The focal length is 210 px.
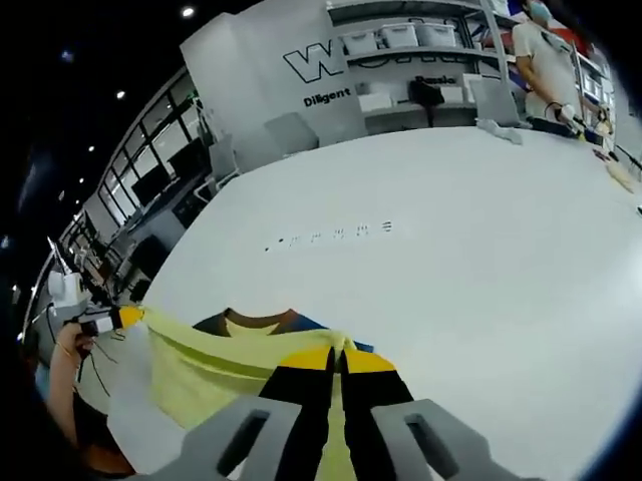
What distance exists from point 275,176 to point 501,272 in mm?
722

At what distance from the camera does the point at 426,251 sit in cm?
28.0

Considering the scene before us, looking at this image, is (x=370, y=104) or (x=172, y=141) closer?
(x=370, y=104)

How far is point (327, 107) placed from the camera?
6.494 feet

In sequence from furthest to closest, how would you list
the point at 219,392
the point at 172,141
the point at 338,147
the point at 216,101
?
the point at 172,141 → the point at 216,101 → the point at 338,147 → the point at 219,392

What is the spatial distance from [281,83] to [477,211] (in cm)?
244.4

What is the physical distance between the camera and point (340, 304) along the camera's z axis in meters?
0.264

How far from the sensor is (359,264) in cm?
30.2

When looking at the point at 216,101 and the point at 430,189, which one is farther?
the point at 216,101

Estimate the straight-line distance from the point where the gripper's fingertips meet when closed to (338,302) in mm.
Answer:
140

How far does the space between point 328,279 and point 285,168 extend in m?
0.588

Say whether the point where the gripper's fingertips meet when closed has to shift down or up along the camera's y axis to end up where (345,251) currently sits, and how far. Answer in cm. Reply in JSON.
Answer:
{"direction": "up", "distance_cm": 5.6}

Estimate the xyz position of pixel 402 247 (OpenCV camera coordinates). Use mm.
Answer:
(103, -6, 299)

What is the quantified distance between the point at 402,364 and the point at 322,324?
0.356ft

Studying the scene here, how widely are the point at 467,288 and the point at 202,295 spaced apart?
1.497 ft

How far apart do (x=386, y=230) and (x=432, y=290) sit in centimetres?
13.3

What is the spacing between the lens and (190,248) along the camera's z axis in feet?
1.788

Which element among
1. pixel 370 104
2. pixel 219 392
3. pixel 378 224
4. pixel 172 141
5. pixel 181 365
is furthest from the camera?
pixel 172 141

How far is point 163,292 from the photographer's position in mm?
429

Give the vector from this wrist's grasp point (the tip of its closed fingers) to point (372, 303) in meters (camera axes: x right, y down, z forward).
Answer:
(0.038, 0.008, 0.123)

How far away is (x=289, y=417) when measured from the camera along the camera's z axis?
0.171 feet

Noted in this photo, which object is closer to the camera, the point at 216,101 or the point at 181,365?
the point at 181,365

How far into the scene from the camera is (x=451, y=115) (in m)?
1.696

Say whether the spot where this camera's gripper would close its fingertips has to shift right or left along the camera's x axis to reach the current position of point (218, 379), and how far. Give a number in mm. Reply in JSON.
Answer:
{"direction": "left", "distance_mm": 150}

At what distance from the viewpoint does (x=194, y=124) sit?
7.825 ft

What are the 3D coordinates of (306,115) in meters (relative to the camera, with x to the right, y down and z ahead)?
(-0.298, -1.544, 2.036)

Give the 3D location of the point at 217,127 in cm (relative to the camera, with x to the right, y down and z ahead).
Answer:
(-129.7, -139.0, 181.6)
